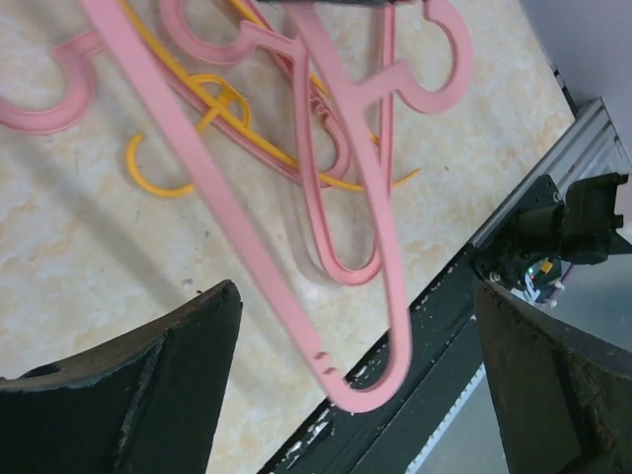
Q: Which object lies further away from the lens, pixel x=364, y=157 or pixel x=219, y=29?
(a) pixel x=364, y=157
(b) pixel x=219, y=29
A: b
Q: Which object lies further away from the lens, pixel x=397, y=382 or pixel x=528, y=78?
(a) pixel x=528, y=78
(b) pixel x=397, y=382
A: a
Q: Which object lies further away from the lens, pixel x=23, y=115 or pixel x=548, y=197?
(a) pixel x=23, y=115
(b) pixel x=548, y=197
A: b
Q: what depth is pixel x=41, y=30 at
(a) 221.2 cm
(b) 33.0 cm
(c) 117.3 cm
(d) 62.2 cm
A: b
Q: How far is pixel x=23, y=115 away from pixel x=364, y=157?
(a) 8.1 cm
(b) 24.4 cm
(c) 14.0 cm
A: b
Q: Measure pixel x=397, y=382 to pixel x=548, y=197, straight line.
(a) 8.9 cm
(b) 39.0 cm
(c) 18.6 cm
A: b
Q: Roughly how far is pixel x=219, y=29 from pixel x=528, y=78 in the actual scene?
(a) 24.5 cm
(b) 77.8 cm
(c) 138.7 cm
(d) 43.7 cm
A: d
